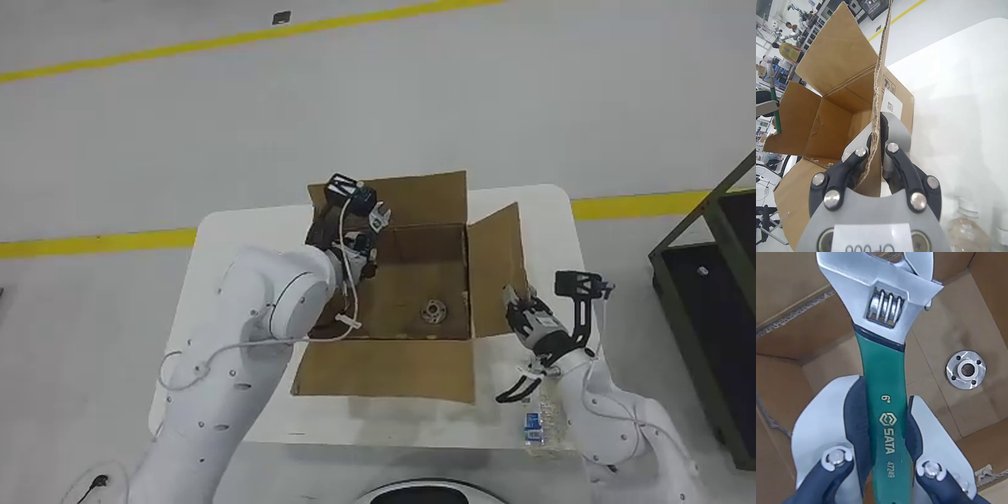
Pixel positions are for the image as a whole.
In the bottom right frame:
1. will need to grip the round metal flange at (966, 370), how wide is it
In mm, please. Format: JSON
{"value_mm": 58}
2. The round metal flange at (966, 370) and the adjustable wrench at (875, 289): which is further from the camera? Format: JSON
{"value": "round metal flange"}
